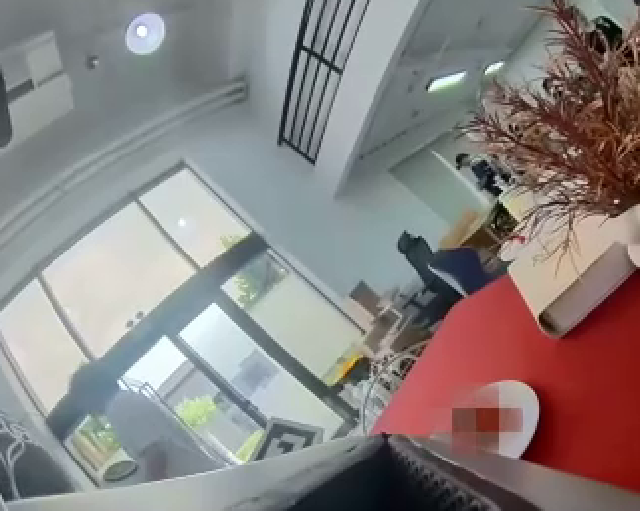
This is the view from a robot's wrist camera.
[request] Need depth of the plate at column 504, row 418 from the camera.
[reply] 0.24 meters.
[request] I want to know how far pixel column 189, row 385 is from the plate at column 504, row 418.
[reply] 3.67 meters.
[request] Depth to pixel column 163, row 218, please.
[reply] 4.03 meters.
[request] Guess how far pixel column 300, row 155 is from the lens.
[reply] 4.63 meters.
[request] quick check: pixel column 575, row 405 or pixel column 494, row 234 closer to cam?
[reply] Pixel column 575, row 405.
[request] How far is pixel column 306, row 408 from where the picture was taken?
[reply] 3.27 meters.
